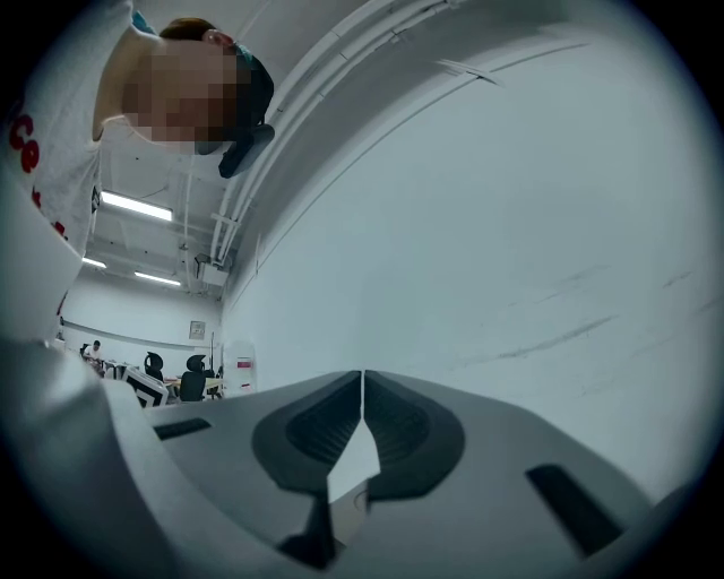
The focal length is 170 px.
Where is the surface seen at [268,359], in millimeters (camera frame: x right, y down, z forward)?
(-678, 518, 1073)

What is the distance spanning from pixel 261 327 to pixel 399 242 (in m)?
1.281

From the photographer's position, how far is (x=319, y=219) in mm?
936

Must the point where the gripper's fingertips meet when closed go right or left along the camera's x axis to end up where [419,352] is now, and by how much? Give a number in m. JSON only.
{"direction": "right", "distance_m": 0.156}

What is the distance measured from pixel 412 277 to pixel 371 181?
1.661ft

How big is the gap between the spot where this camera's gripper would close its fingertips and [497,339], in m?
0.378

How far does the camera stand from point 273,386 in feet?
3.177

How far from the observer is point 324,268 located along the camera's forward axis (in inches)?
31.46

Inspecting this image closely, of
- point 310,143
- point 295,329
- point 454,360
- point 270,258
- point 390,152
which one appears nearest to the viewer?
point 454,360

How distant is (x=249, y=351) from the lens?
1.272m

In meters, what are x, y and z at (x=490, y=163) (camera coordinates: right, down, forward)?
(0.377, -0.367, 0.375)

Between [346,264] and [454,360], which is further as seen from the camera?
[346,264]

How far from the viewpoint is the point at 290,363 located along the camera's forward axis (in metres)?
0.858

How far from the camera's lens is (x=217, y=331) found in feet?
11.695

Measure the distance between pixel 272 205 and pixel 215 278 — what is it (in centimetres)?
206.7

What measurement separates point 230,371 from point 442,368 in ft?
5.142

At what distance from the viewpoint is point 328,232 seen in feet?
2.758

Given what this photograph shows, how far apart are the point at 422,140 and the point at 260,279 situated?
1641mm

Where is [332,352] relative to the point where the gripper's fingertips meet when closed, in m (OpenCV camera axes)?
(-0.122, 0.213, 0.551)

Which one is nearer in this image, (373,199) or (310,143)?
(373,199)

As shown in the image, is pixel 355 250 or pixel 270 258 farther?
pixel 270 258

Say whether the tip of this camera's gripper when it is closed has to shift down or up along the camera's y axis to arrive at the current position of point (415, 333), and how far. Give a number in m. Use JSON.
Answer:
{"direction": "down", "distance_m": 0.076}

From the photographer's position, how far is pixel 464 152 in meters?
0.433

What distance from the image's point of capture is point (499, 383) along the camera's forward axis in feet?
0.955

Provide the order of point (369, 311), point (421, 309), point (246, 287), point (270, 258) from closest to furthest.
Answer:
point (421, 309)
point (369, 311)
point (270, 258)
point (246, 287)

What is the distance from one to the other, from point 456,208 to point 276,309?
45.71 inches

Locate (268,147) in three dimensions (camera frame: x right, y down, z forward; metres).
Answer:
(-0.748, -1.090, 1.019)
